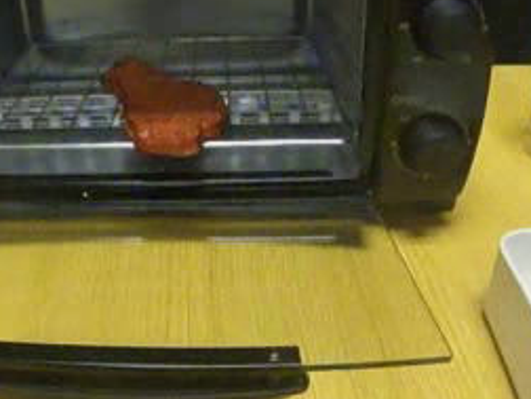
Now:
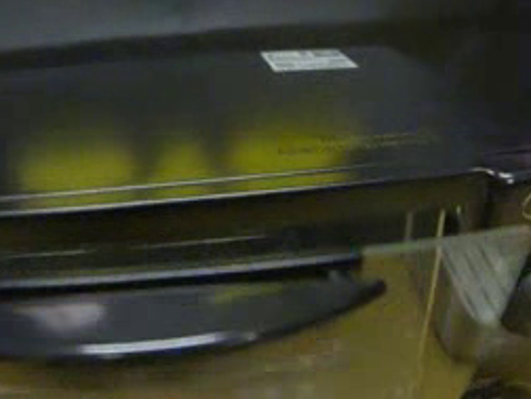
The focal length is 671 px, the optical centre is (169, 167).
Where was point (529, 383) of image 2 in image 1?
[452, 112]
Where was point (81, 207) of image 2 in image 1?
out of view
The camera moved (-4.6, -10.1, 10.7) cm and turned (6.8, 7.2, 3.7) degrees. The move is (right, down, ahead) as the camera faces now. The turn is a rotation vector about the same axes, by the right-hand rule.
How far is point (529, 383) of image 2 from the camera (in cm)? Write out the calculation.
Same point in image 1: (452, 112)
Lens distortion: too large to triangulate
Estimated depth ≈ 23.1 cm
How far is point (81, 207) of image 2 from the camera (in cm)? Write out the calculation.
Same point in image 1: out of view, so can't triangulate
Estimated depth ≈ 18.6 cm
